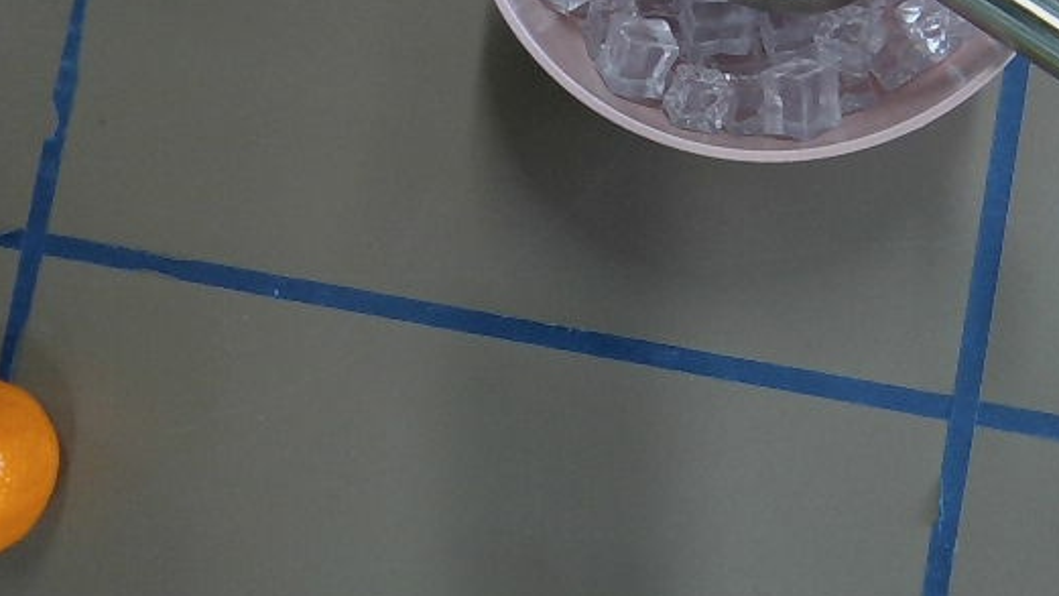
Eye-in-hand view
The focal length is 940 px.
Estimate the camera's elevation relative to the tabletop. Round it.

39 cm.

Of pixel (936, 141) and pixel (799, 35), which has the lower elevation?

Pixel (936, 141).

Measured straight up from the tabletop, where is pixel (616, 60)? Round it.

5 cm.

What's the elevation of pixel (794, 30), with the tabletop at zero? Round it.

5 cm.

